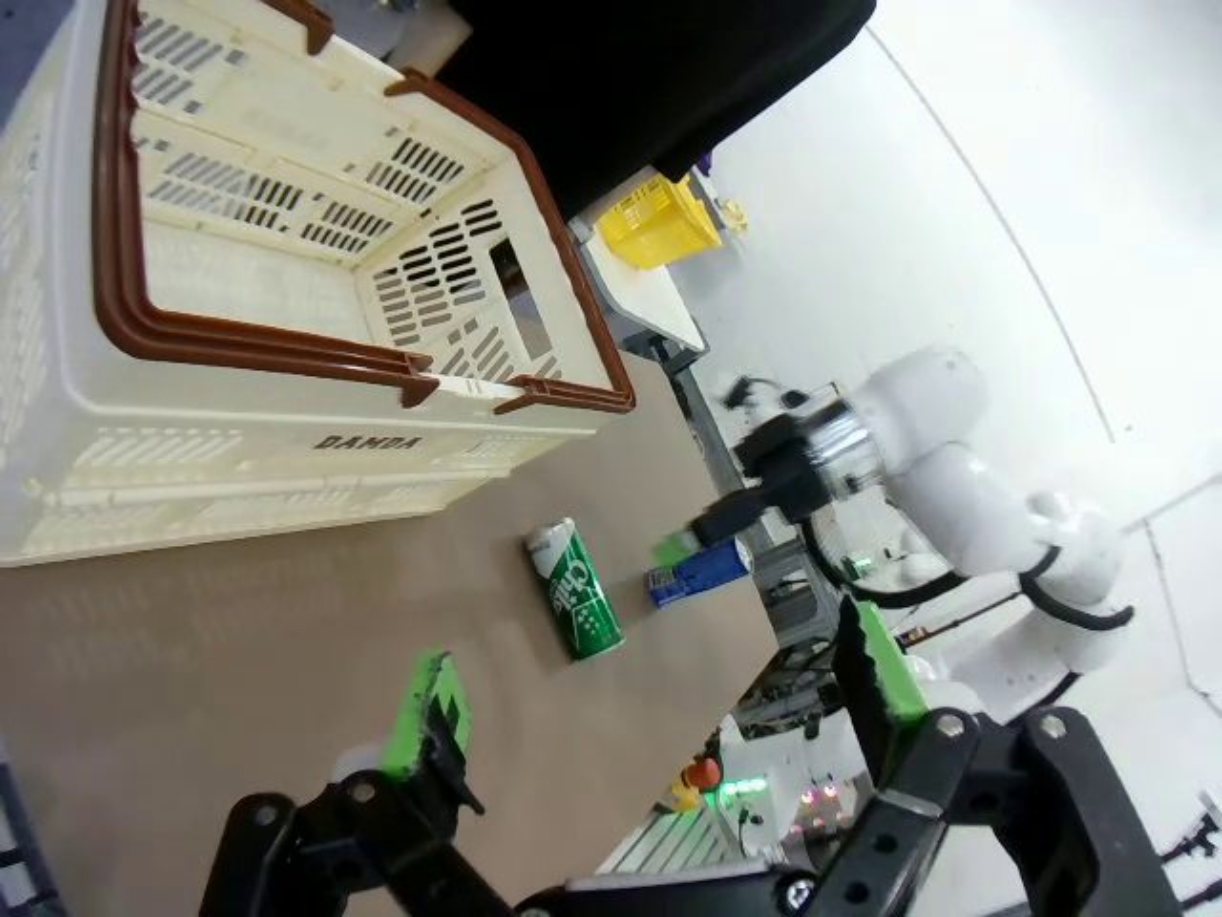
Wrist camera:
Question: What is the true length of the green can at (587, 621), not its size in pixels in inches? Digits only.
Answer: 5.2

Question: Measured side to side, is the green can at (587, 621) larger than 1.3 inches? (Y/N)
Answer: Y

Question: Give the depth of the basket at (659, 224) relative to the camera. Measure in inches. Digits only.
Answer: 61.7

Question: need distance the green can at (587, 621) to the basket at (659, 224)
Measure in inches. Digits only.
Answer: 46.6

